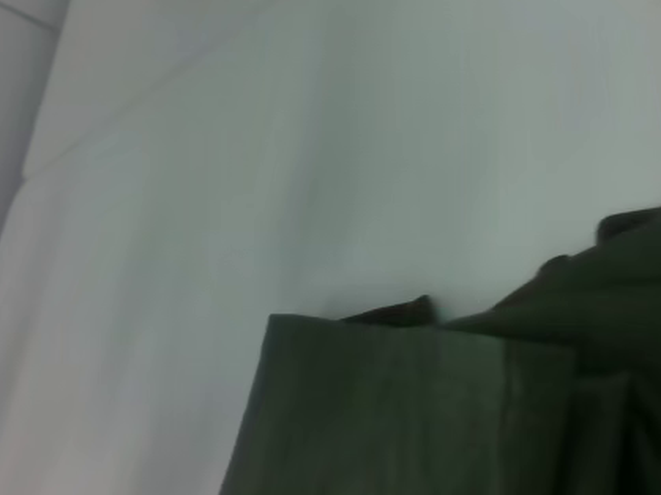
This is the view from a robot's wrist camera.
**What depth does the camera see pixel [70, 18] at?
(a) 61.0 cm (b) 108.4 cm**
(b) 108.4 cm

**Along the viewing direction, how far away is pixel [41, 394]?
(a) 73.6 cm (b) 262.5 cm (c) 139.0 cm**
(a) 73.6 cm

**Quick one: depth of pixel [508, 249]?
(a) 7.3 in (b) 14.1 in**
(b) 14.1 in

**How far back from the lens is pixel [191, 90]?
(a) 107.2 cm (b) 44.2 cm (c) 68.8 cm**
(c) 68.8 cm

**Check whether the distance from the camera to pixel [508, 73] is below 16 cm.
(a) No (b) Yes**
(a) No

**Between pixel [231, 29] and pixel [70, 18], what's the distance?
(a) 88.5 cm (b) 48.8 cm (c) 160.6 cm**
(b) 48.8 cm

